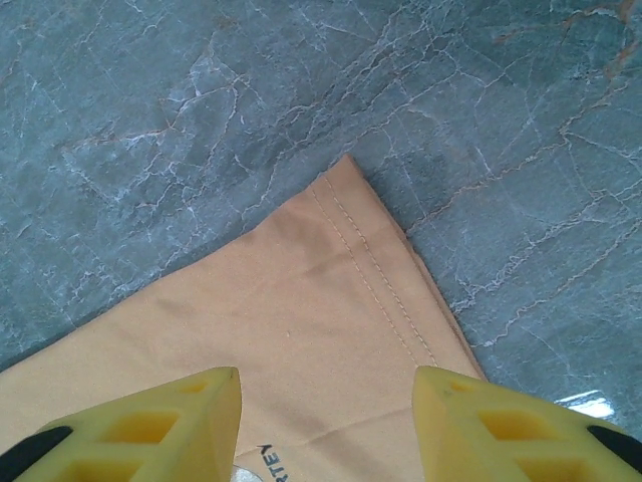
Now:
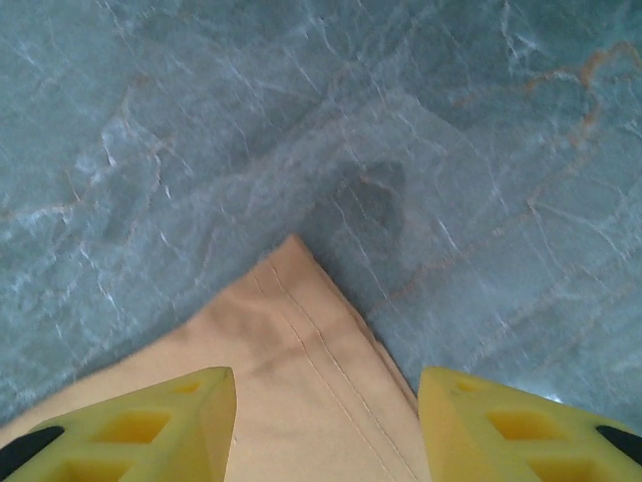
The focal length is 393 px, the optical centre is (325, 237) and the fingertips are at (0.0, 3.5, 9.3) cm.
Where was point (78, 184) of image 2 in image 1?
[170, 113]
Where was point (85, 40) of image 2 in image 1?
out of view
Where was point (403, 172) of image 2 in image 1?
[446, 103]
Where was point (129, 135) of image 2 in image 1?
[213, 71]
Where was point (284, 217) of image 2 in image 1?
[339, 142]
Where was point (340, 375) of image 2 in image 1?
[381, 279]
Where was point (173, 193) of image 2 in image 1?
[246, 120]
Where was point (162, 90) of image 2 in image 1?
[241, 33]
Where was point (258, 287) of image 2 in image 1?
[314, 201]
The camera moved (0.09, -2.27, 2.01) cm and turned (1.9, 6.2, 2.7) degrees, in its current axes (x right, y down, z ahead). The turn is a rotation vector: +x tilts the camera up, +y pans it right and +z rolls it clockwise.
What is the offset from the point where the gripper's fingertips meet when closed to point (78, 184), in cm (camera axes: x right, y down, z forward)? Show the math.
Match in image 1: (170, 113)
Lens distortion: small
Without the rotation = (170, 113) rotated by (-1.9, -6.2, -2.7) degrees = (115, 130)
Disparity in y = 130 − 184 = -54 px
Pixels from centre = 130 − 237 = -107 px
Depth = (focal length × move down − pixels from centre × move ahead) ÷ disparity = (393 × (-2.27) − (-107) × 2.01) ÷ (-54) = (-892.11 − (-215.07)) ÷ (-54) = -677.04 ÷ (-54) = 12.5 cm
Right of the camera = (x − centre x) × depth ÷ focal length = (78 − 325) × 12.5 ÷ 393 = -7.9 cm
Down from the camera = (y − centre y) × depth ÷ focal length = (184 − 237) × 12.5 ÷ 393 = -1.7 cm
Offset = (right, down, depth) − fingertips = (-7.9, -1.7, 12.5) − (0.0, 3.5, 9.3) = (-7.9, -5.2, 3.2) cm
Between the fingers? no
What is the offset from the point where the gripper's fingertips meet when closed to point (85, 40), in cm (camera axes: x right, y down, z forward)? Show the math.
Match in image 1: out of view, so can't triangulate
Depth by eye ≈ 11.9 cm
Right of the camera = (x − centre x) × depth ÷ focal length = (85 − 325) × 11.9 ÷ 393 = -7.3 cm
Down from the camera = (y − centre y) × depth ÷ focal length = (40 − 237) × 11.9 ÷ 393 = -6.0 cm
Offset = (right, down, depth) − fingertips = (-7.3, -6.0, 11.9) − (0.0, 3.5, 9.3) = (-7.3, -9.5, 2.6) cm
Between the fingers? no
